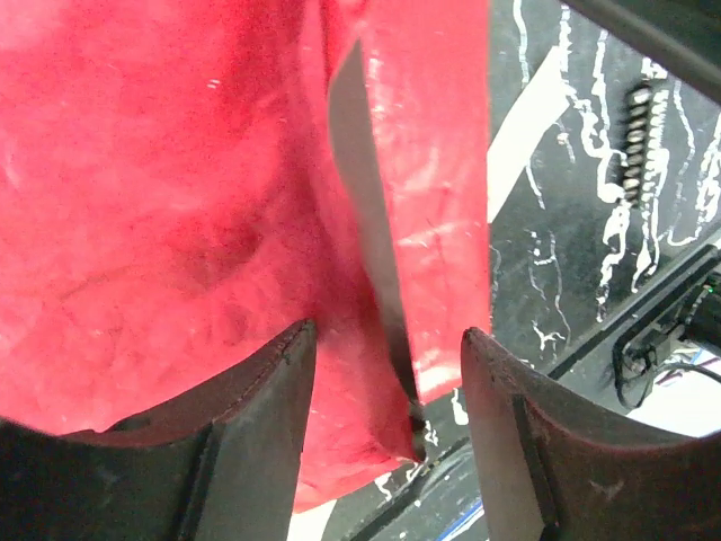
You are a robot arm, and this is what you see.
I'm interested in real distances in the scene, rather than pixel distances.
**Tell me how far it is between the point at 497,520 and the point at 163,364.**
113 mm

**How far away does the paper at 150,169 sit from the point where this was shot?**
138 mm

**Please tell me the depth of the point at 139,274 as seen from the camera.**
148 mm

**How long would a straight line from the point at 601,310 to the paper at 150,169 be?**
318 mm

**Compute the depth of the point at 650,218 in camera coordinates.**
325 mm

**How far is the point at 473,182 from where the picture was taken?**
188 mm

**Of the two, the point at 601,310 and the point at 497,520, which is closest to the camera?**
the point at 497,520

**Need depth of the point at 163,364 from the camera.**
160 mm

